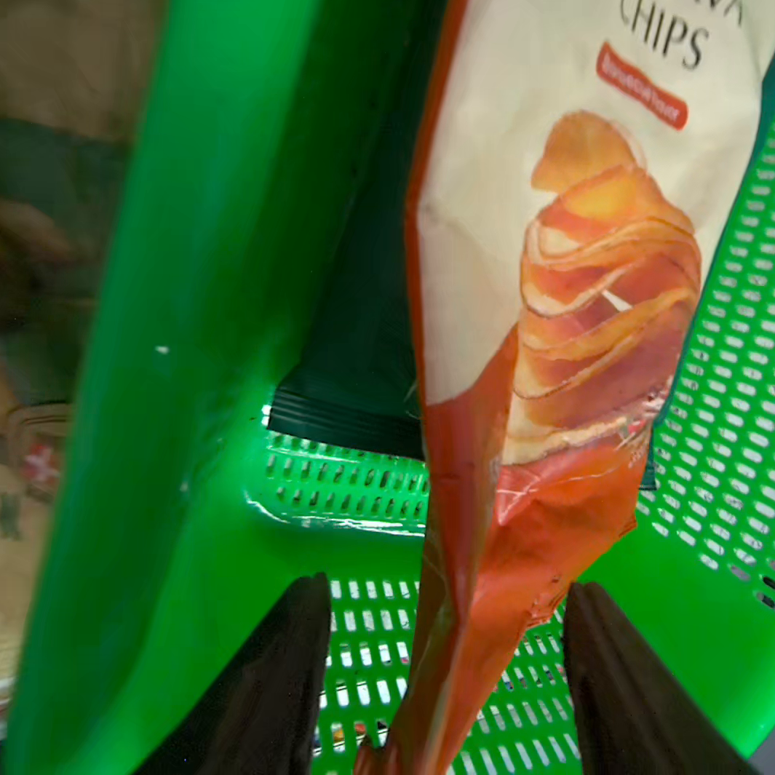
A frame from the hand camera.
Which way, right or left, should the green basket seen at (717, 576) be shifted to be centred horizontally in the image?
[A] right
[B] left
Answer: B
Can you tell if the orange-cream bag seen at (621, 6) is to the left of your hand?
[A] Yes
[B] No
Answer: B
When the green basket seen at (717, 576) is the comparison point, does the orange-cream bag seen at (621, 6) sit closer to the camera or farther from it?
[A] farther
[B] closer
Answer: B
